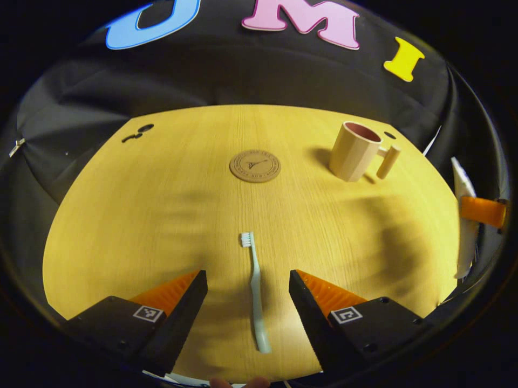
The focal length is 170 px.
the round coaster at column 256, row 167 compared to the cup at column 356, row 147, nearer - The cup.
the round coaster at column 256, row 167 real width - 9.6 centimetres.
